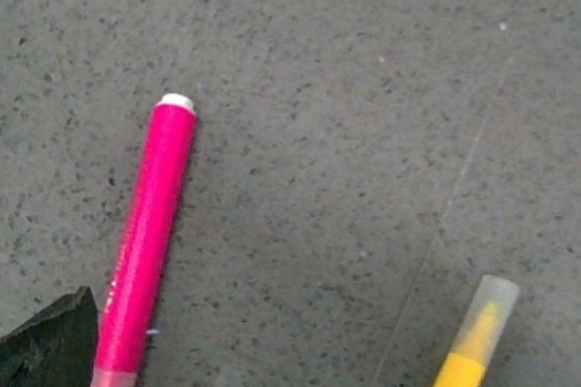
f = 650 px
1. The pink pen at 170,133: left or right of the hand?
Left.
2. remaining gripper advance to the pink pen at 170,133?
Roughly 12 centimetres.
